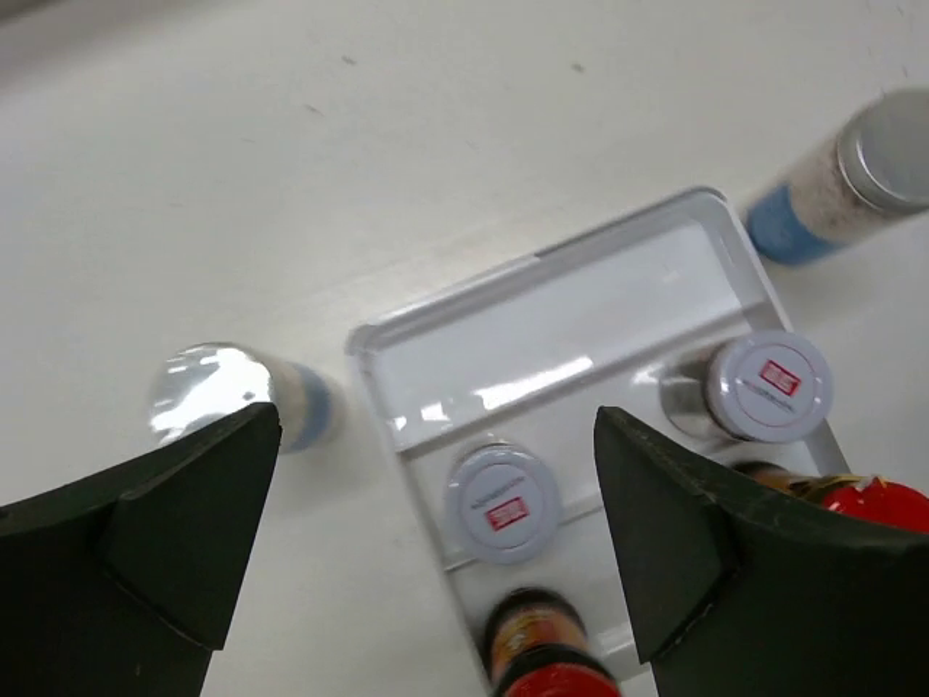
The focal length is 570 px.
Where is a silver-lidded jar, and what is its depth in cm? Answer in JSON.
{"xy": [214, 378], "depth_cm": 26.3}
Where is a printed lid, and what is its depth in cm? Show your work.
Position in the image: (501, 494)
Edge pixels: (502, 445), (502, 562)
Apparent size = 562 - 445 = 117 px
Real size ≈ 6.1 cm
Distance = focal length · real size / apparent size = 570 · 6.1 / 117 = 29.7 cm
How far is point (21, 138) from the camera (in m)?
0.443
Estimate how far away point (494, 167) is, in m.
0.425
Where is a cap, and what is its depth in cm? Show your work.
Position in the image: (770, 384)
Edge pixels: (706, 386), (832, 386)
Apparent size = 832 - 706 = 126 px
Real size ≈ 6.5 cm
Distance = focal length · real size / apparent size = 570 · 6.5 / 126 = 29.4 cm
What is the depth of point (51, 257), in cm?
43.1
